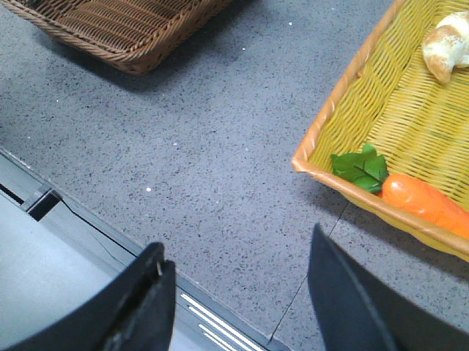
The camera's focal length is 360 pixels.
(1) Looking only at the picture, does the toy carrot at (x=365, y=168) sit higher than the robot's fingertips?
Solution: Yes.
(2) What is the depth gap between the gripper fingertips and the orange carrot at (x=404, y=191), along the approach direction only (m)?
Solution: Around 0.19 meters forward.
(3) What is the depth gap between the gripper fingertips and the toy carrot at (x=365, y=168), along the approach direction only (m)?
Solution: Around 0.20 meters forward.
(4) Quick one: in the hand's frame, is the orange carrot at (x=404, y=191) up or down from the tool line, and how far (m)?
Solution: The TCP, moving up or down in the gripper's frame to center on the orange carrot at (x=404, y=191), needs to go 0.06 meters down.
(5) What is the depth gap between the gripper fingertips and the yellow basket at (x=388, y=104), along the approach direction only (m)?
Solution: Around 0.32 meters forward.
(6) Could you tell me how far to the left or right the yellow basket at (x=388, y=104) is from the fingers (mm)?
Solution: 174 millimeters to the right.
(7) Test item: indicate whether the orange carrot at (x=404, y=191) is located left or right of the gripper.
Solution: Right, that's it.
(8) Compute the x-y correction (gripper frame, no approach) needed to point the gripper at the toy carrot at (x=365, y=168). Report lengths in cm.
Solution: Aligning the claw with the toy carrot at (x=365, y=168) in gripper coordinates takes 11 centimeters to the right and 4 centimeters down.
